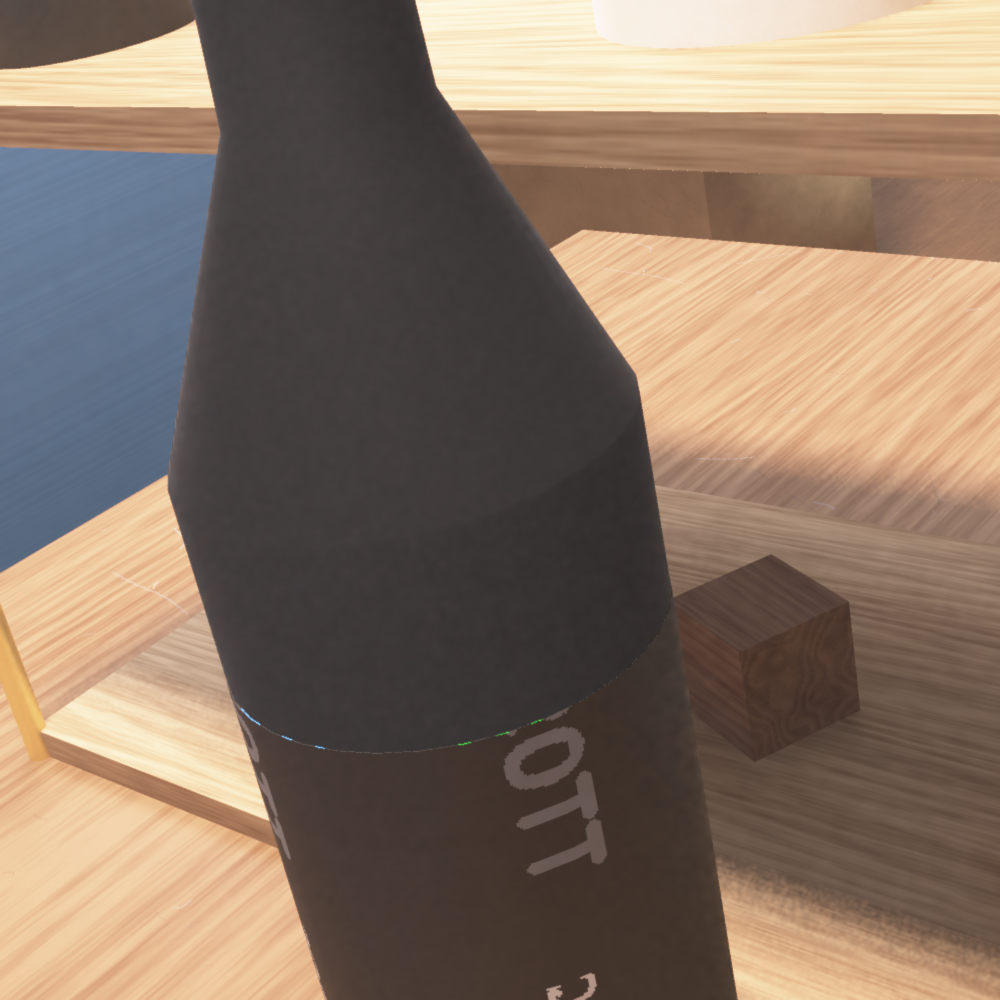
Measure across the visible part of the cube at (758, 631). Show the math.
Physical span ~ 5.1 cm
Opposite edges: (732, 571), (805, 736)
Span in the image = sqrt((805 - 732)**2 + (736 - 571)**2) = 180 px
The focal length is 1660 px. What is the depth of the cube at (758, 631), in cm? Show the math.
Depth = focal length * physical span / span in the image = 1660 * 5.1 / 180 = 47.0 cm
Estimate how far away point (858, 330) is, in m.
0.731
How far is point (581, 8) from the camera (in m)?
0.367
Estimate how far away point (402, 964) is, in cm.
26.8
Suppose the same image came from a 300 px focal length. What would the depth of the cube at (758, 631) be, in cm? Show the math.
Depth = focal length * physical span / span in the image = 300 * 5.1 / 180 = 8.5 cm
